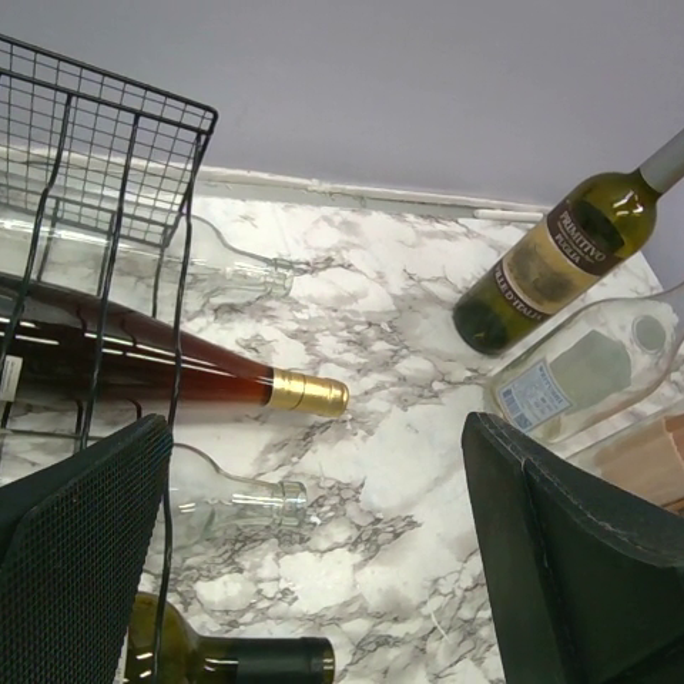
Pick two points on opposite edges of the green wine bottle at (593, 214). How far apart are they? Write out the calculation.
Real size ≈ 7.0 cm
Endpoints: (574, 189), (626, 257)
Apparent size = √((626 − 574)² + (257 − 189)²) = 86 px
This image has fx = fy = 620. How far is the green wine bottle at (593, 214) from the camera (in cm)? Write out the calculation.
Distance from the camera = focal length × real size / apparent size = 620 × 7.0 / 86 = 50.5 cm
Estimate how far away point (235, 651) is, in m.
0.325
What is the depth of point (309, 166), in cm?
62.6
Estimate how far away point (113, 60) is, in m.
0.456
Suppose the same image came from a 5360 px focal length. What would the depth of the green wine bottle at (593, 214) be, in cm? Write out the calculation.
Distance from the camera = focal length × real size / apparent size = 5360 × 7.0 / 86 = 436.3 cm
